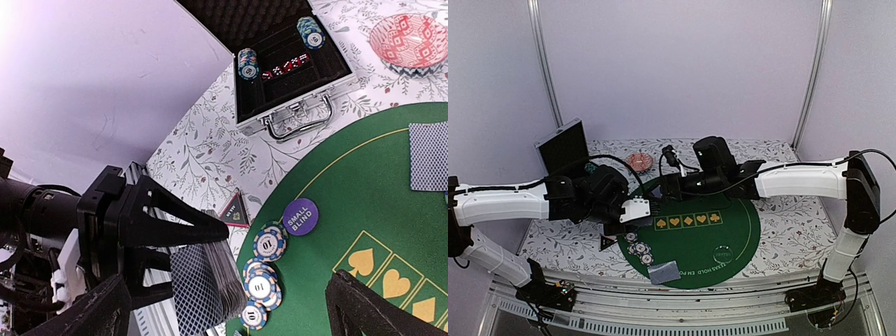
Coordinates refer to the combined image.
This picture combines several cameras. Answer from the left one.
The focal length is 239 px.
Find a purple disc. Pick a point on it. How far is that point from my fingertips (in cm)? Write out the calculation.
Where the fingertips would meet: pixel (228, 288), depth: about 9.3 cm
Purple disc: pixel (301, 216), depth: about 27.5 cm
Ahead = object depth - fingertip depth = 27.5 - 9.3 = 18.2 cm
Right of the fingertips: about 9.0 cm
Down from the fingertips: about 0.8 cm
Total distance = sqrt(ahead^2 + right^2 + down^2) = sqrt(18.2^2 + 9.0^2 + 0.8^2) = 20.3 cm
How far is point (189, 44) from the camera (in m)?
0.54
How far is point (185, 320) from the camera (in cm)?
14.0
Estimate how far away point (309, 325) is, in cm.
21.2
